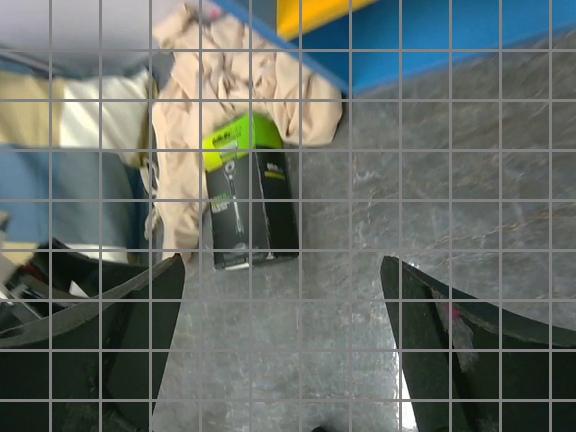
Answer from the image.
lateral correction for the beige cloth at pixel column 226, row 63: Left.
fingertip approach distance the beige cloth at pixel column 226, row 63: 0.42 meters.
